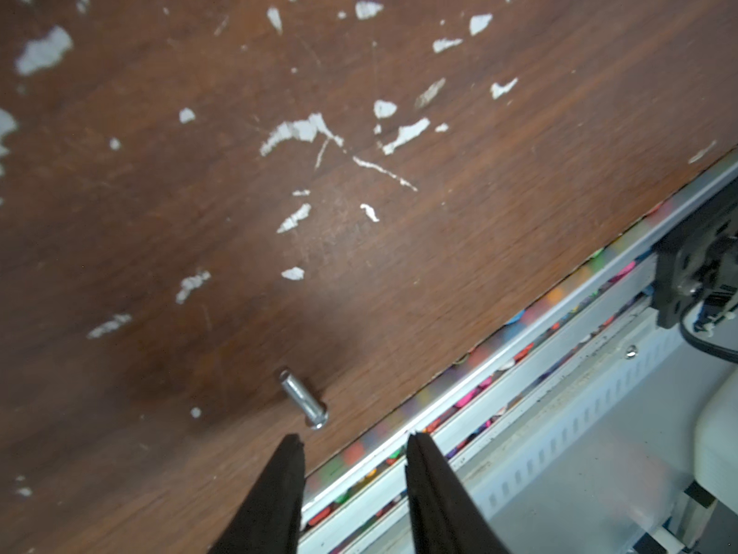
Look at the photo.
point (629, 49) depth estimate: 12.7 cm.
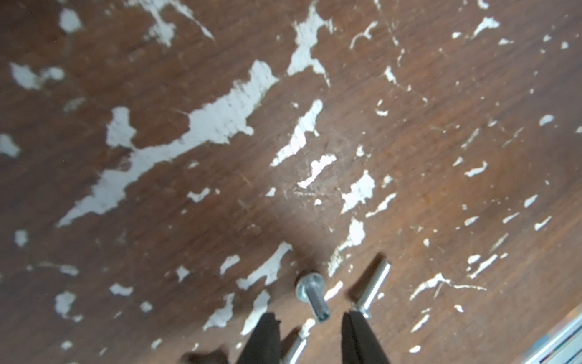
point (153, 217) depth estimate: 8.4 cm.
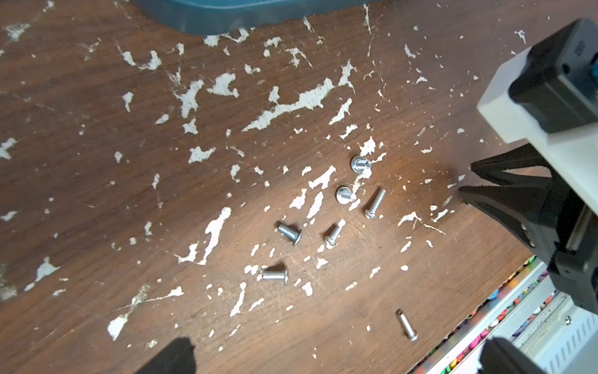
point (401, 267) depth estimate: 23.3 cm.
